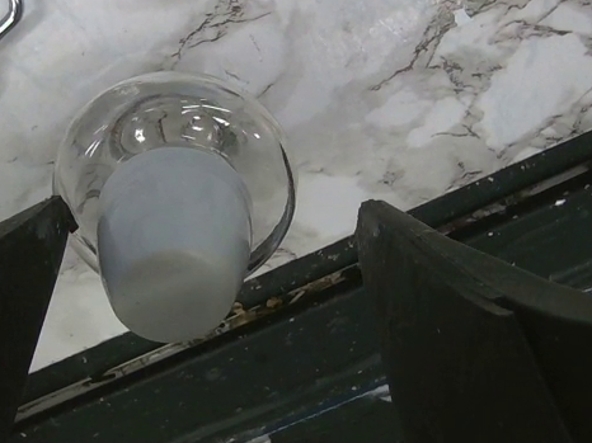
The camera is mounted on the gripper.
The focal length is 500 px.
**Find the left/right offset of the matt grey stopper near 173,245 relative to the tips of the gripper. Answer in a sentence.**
My estimate is 7 millimetres left.

